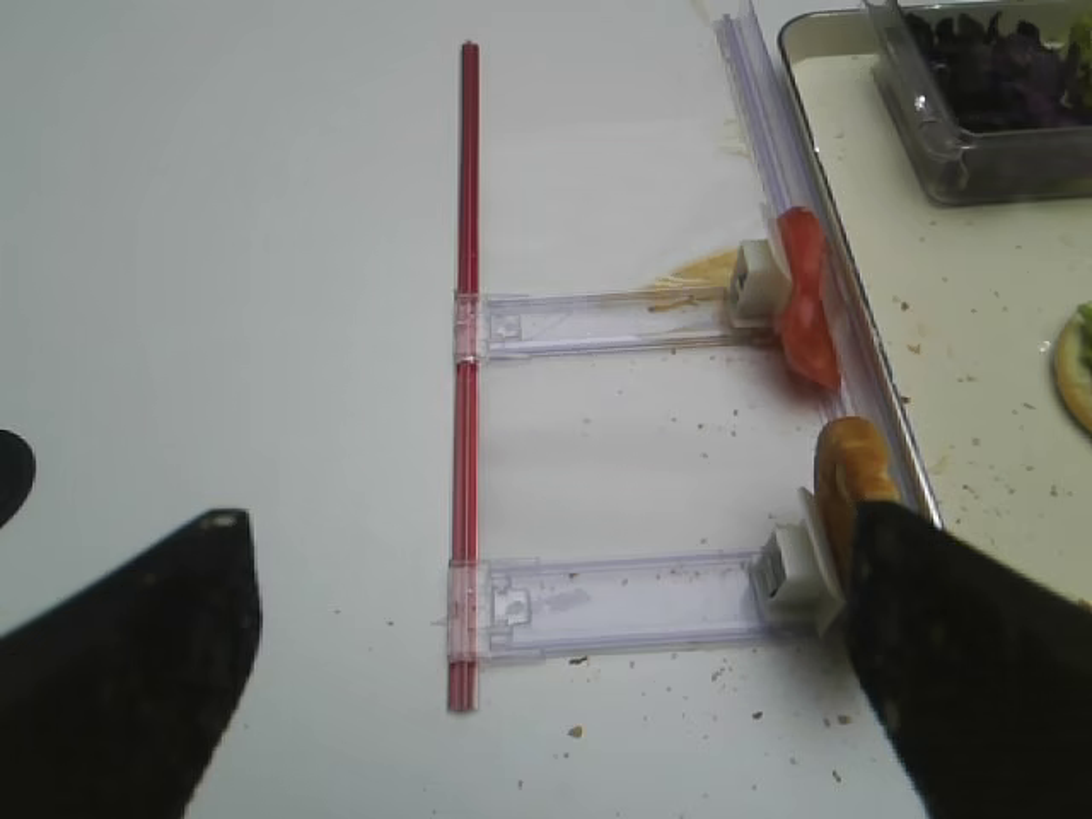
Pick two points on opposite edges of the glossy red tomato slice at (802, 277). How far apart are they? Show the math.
Actual size ~ 8.1 cm
Edges: (795, 209), (813, 380)
Apparent size = sqrt((813 - 795)**2 + (380 - 209)**2) = 172 px
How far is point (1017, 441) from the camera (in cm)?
36.2
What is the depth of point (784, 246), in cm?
36.9
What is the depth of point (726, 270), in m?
0.425
